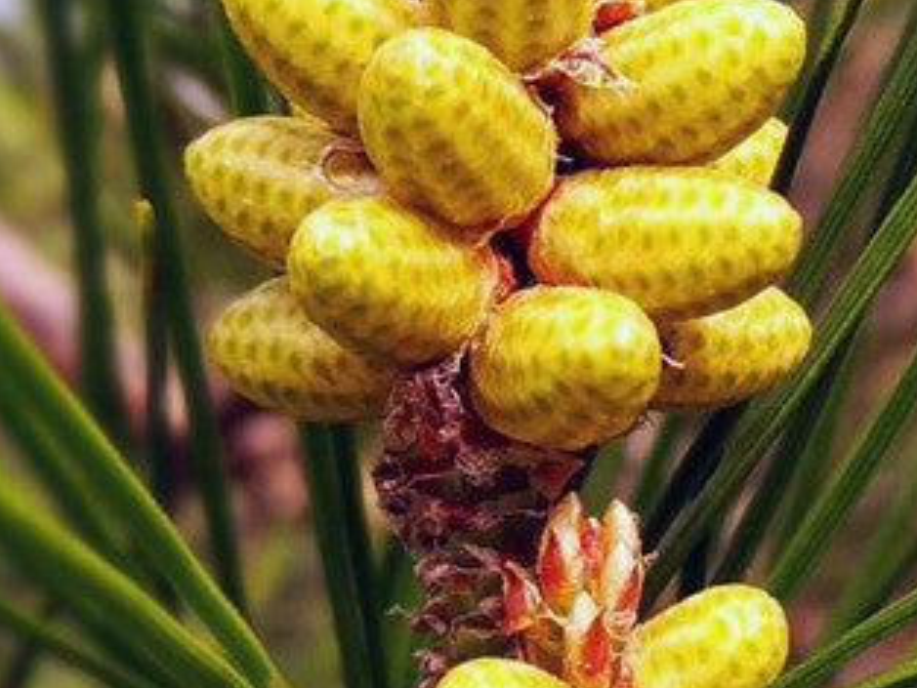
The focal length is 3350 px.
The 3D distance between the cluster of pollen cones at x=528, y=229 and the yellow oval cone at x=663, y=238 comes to 1 centimeter.
